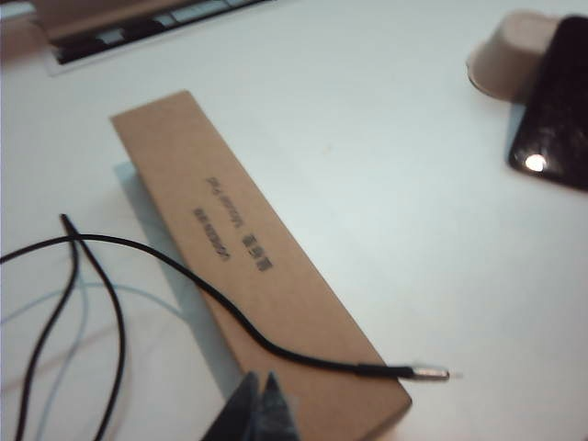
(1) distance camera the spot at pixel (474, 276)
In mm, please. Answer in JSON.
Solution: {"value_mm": 318}
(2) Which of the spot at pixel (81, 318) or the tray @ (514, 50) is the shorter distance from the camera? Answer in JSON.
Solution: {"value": "spot at pixel (81, 318)"}
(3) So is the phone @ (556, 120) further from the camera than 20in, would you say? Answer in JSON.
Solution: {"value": false}
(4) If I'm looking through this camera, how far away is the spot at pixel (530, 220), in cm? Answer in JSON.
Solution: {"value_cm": 34.8}
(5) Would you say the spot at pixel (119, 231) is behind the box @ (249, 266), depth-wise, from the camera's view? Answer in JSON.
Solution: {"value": true}
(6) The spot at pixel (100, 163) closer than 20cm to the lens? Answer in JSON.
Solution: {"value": false}
